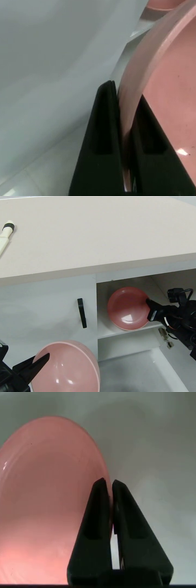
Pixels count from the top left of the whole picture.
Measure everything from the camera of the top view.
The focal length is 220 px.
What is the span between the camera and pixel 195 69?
0.141 m

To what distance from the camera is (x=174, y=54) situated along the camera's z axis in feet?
0.442

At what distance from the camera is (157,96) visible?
0.455ft

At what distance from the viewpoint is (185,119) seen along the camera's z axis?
0.491 feet

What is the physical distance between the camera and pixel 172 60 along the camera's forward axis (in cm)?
13.6

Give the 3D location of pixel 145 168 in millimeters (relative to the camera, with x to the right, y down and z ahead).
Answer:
(16, 23, 70)

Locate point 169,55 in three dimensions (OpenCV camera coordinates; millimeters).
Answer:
(45, -26, 135)

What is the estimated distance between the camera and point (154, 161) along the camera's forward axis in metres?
0.072

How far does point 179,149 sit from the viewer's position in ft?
0.498

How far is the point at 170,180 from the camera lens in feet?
0.217

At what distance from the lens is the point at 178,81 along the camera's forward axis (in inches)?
5.56
